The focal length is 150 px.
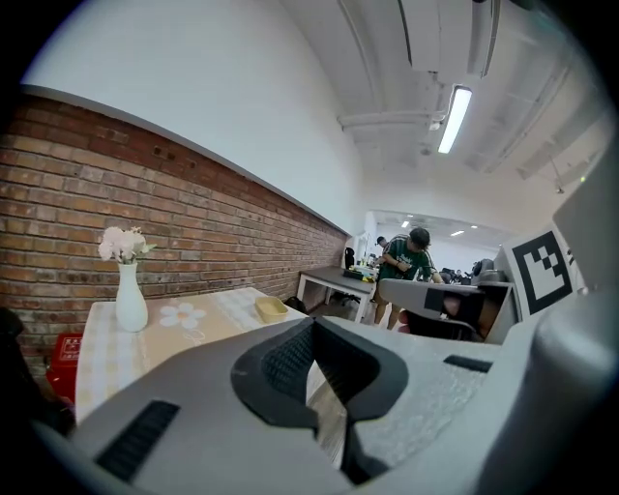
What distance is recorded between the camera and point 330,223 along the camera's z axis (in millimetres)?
2058

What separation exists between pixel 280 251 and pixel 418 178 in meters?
3.34

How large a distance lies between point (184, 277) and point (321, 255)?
178.3 cm

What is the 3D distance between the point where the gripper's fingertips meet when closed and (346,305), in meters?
3.02

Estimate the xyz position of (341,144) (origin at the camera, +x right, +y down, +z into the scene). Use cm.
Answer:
(44.4, -147.4, 183.3)

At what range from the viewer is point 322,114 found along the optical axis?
1270 mm

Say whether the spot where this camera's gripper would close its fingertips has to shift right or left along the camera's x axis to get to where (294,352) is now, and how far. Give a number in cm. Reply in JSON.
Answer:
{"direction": "left", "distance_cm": 1.8}

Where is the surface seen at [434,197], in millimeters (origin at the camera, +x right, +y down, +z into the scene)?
(2644, -1051, 2496)

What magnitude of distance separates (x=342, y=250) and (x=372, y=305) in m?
1.38

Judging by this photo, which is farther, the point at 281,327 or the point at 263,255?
the point at 263,255

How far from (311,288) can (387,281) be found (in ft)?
6.62

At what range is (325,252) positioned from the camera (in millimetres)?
2316

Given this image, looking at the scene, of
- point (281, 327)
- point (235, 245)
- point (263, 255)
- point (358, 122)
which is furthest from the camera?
point (358, 122)

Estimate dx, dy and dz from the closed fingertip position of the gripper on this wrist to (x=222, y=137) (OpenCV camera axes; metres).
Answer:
(-0.443, -0.594, 0.450)

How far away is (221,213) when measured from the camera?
78.1cm

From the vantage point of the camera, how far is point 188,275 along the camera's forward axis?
25.83 inches

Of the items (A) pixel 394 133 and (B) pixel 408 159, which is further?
(B) pixel 408 159

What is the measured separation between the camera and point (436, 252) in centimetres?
455.7

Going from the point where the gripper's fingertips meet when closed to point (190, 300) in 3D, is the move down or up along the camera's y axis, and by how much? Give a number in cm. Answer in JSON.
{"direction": "down", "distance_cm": 18.4}

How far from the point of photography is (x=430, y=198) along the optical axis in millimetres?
2534

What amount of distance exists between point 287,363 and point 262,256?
1.14 meters

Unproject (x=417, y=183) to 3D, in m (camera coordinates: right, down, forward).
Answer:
(2.330, -1.397, 2.651)

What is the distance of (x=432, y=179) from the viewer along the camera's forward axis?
2489 mm

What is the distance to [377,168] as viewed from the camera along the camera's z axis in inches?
119.64

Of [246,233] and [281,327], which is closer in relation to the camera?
[281,327]

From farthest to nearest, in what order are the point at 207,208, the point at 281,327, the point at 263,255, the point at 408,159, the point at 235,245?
the point at 408,159 > the point at 263,255 > the point at 235,245 > the point at 207,208 > the point at 281,327

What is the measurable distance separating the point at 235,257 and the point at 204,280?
251 mm
